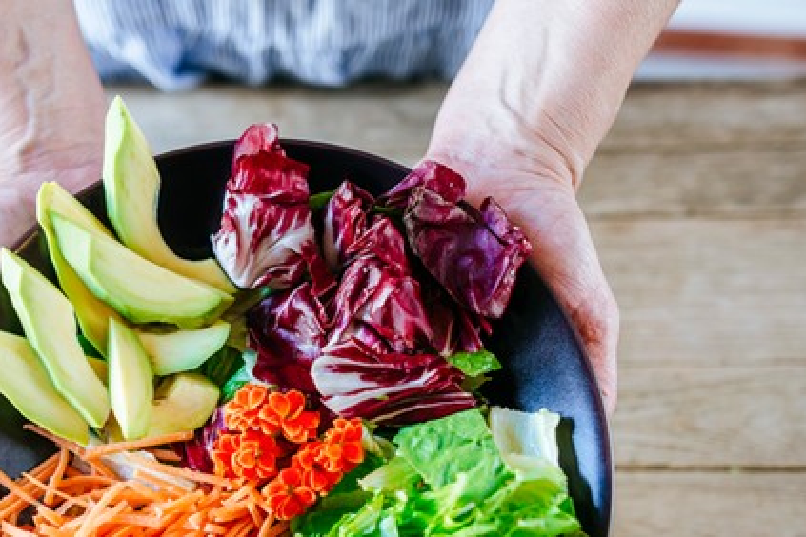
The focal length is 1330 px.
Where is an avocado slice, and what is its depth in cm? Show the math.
Position in the image: (143, 198)
Endpoints: (105, 115), (231, 294)
Apparent size = √((231 − 105)² + (294 − 115)²) = 219 px
Physical size ≈ 8.5 cm
Distance = focal length × physical size ÷ apparent size = 1330 × 8.5 ÷ 219 = 51.6 cm
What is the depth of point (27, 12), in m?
0.59
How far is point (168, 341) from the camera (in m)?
0.53
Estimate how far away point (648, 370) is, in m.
0.65
